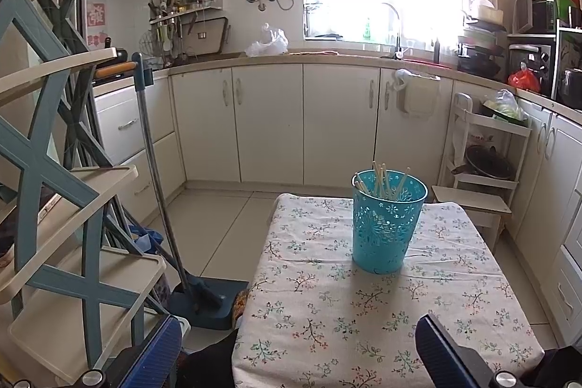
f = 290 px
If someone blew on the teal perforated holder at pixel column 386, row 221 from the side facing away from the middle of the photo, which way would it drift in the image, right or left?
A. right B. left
B. left
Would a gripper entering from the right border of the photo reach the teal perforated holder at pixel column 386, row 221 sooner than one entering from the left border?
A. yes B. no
A. yes
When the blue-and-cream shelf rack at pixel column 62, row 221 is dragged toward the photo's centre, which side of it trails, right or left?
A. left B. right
A. left
